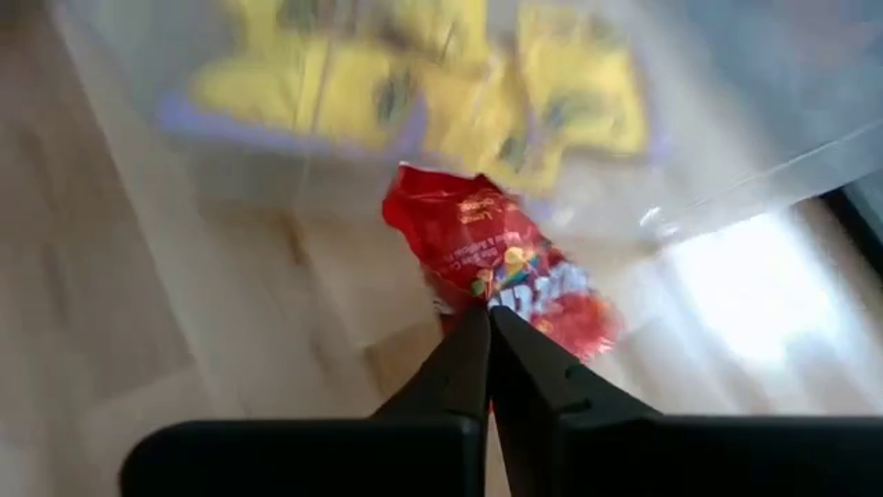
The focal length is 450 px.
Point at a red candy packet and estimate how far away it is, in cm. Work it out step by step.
Position in the image: (504, 269)
Edges: (441, 315), (536, 226)
Apparent size = sqrt((536 - 441)^2 + (315 - 226)^2) = 130 px
True size: about 3.7 cm
Depth = focal length * true size / apparent size = 450 * 3.7 / 130 = 12.8 cm
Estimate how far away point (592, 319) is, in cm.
13.6
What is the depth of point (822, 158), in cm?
25.5
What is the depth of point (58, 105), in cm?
14.5
